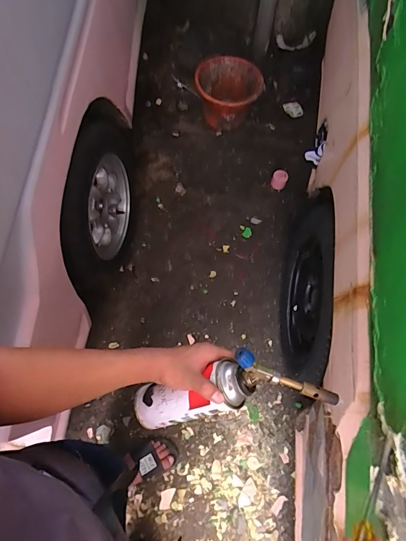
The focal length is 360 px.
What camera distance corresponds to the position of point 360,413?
0.56 meters

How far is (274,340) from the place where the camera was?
126.4 cm

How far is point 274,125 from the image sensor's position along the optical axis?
154.3 centimetres

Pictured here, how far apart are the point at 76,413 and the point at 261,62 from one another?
5.282ft

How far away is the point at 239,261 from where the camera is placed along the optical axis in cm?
136.6

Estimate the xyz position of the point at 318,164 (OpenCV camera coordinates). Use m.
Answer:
(0.304, -0.278, 0.933)

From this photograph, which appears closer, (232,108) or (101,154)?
(101,154)

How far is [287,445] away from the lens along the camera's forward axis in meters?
1.17

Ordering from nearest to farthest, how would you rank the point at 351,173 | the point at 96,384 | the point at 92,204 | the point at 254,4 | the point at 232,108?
the point at 96,384 → the point at 351,173 → the point at 92,204 → the point at 232,108 → the point at 254,4

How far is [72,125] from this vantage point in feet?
2.46

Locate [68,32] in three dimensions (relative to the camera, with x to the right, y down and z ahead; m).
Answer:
(-0.267, -0.474, 0.707)

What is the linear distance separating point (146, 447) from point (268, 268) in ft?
2.48

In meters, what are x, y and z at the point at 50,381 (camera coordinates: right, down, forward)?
(-0.173, 0.126, 0.403)

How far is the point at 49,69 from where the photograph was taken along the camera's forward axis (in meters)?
0.66

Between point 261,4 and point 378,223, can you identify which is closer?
point 378,223

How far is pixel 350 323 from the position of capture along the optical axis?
0.63 metres

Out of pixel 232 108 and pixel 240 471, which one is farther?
pixel 232 108

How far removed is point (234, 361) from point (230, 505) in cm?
89.2

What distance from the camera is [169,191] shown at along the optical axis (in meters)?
1.43

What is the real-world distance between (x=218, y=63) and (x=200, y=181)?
46.0cm

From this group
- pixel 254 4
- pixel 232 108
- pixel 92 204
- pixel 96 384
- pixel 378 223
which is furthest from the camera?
pixel 254 4

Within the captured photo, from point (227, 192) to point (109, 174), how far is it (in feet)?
1.75

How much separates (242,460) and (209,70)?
4.695 feet
